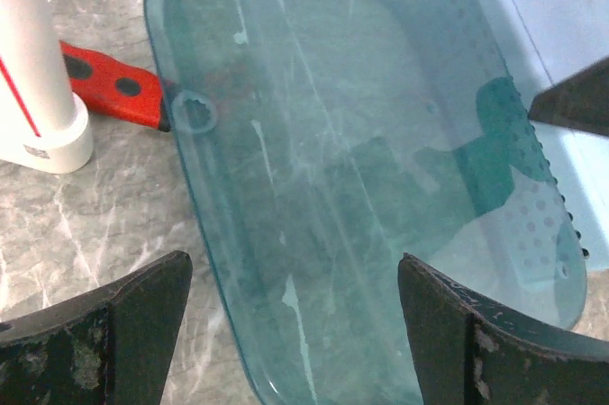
Distance from the fingertips to the teal container @ x=361, y=153: 18.2 cm.
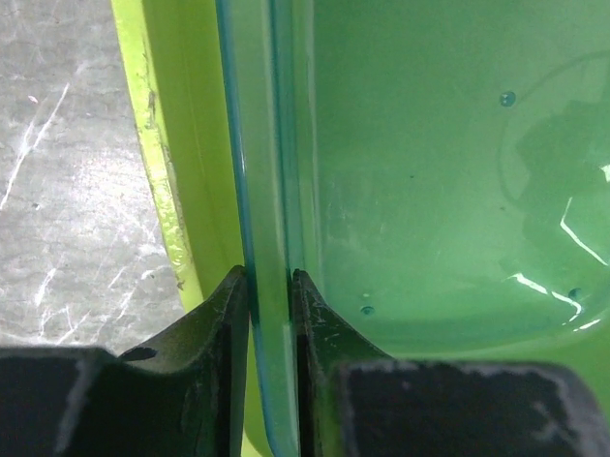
Distance from the fingertips to the green tub @ x=469, y=127: 13.3 cm.
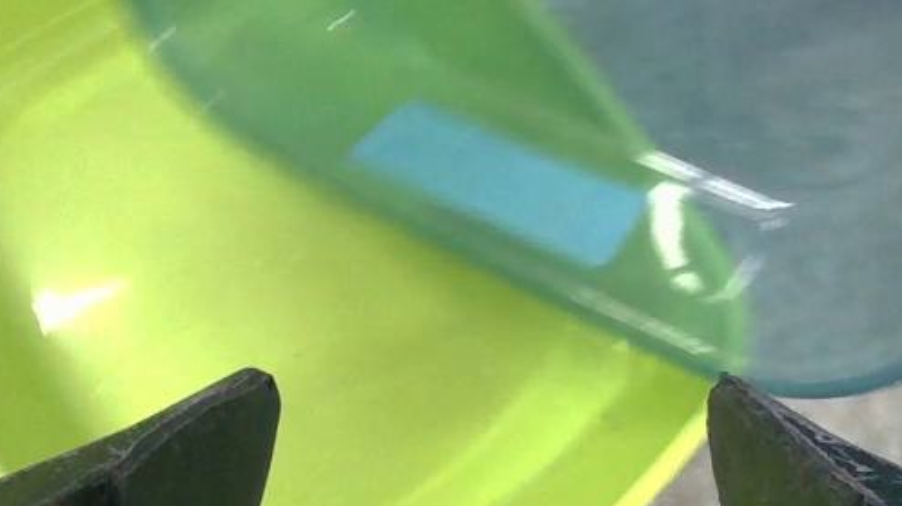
Distance from the fingertips to the green tub @ x=89, y=260: 29.3 cm.
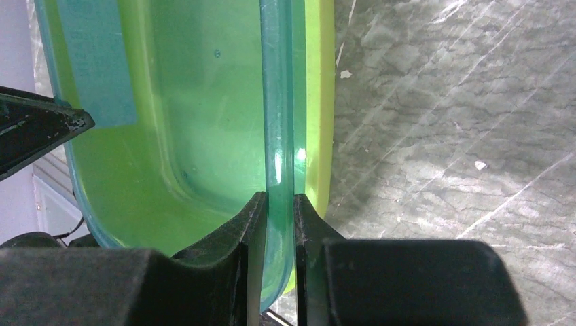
Distance from the fingertips to the lime green container @ x=198, y=77: 19.3 cm.
